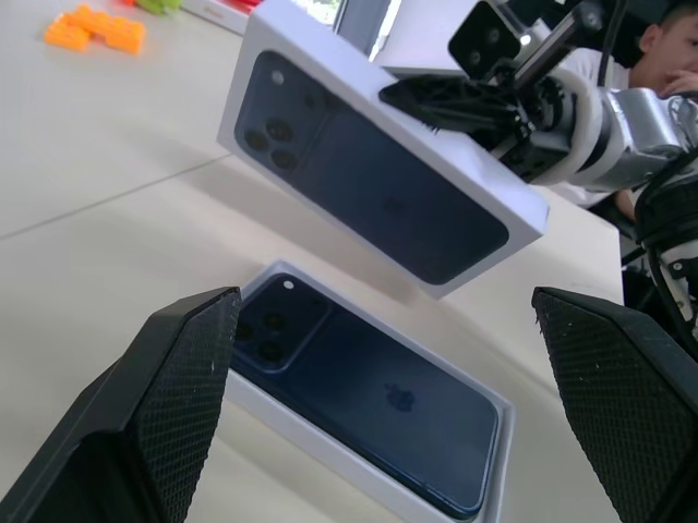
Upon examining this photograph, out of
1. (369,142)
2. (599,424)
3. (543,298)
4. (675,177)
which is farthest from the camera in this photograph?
(675,177)

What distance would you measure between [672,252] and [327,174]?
221 millimetres

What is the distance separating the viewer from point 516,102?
216 mm

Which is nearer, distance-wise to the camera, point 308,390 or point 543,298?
point 543,298

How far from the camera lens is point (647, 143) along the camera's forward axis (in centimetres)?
25.2

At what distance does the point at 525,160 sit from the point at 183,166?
245 millimetres

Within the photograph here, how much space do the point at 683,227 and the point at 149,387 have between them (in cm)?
31.1

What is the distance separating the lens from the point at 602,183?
10.39 inches

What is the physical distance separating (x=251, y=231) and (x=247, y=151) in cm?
7.4

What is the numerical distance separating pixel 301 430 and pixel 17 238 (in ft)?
0.611

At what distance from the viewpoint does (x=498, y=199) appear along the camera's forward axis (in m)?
0.204

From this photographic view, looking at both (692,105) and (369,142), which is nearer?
(369,142)

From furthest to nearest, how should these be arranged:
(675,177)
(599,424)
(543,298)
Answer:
(675,177), (543,298), (599,424)

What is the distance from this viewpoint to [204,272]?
261 mm

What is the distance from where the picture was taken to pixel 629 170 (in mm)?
260

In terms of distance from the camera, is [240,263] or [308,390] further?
[240,263]

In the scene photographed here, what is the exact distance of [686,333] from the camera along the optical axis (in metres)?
0.257

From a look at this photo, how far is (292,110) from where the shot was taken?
211mm

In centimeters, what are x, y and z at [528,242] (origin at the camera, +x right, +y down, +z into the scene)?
(9.0, -1.1, 21.4)

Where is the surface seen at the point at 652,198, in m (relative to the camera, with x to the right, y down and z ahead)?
(0.199, -0.042, 0.277)

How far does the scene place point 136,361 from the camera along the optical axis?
6.5 centimetres

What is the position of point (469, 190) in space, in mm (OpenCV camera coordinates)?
(58, -35, 204)
